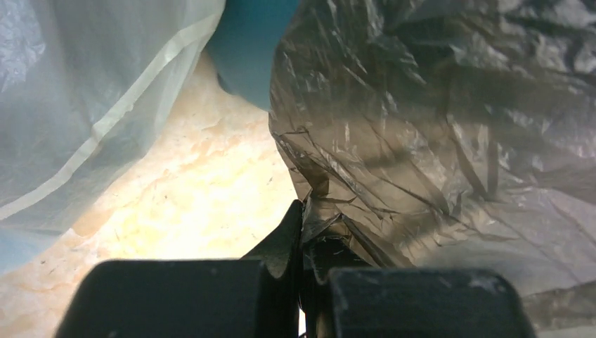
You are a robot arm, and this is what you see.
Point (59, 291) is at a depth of 0.267 m.
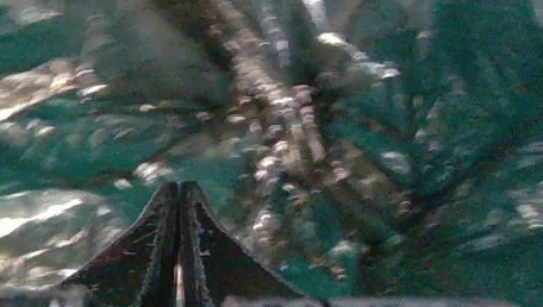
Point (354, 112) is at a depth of 0.119 m.
